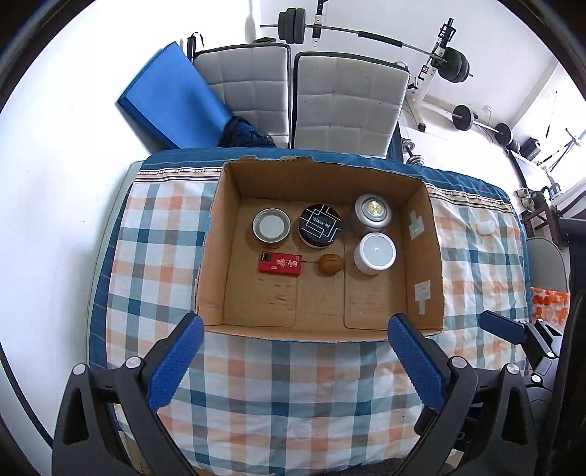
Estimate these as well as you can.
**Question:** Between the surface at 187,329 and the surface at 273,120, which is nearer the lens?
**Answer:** The surface at 187,329

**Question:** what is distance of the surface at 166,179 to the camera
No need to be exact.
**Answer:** Approximately 431 mm

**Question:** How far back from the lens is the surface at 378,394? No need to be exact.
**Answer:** Approximately 311 mm

